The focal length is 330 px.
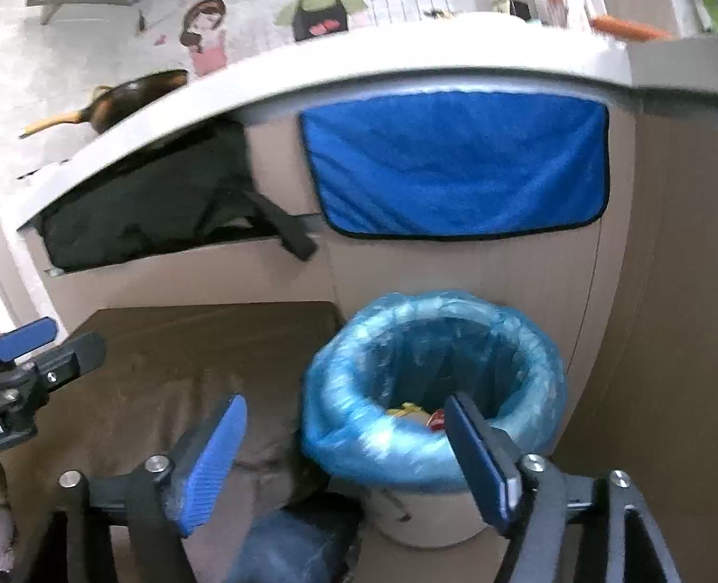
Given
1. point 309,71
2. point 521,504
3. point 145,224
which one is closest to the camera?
point 521,504

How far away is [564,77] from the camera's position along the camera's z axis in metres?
0.261

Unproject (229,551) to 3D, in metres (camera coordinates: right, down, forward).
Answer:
(-0.093, 0.189, 0.170)

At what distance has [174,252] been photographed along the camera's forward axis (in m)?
0.490

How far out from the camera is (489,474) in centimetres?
7.0

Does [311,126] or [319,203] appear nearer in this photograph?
[311,126]

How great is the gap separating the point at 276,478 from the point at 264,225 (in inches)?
12.68

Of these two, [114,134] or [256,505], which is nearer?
[256,505]

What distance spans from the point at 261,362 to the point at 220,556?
0.750 feet

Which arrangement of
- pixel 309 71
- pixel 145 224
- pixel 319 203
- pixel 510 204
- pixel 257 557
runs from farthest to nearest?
pixel 145 224 → pixel 319 203 → pixel 510 204 → pixel 309 71 → pixel 257 557

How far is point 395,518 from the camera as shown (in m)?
0.317

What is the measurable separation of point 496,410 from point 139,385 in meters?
0.457

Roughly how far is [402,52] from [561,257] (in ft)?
1.017

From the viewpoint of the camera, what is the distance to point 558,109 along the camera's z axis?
0.275 m

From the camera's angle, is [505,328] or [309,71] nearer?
[309,71]

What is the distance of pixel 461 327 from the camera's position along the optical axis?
394 millimetres

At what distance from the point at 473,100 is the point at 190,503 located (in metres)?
0.384

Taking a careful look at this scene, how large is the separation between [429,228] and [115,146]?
49.1 centimetres

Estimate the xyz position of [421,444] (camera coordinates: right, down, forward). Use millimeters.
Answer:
(50, 119, 235)

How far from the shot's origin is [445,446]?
0.757 ft

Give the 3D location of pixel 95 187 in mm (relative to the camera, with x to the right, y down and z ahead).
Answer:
(-486, -204, 444)

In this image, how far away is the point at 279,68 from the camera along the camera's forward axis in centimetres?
30.0

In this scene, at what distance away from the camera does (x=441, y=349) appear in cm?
41.3
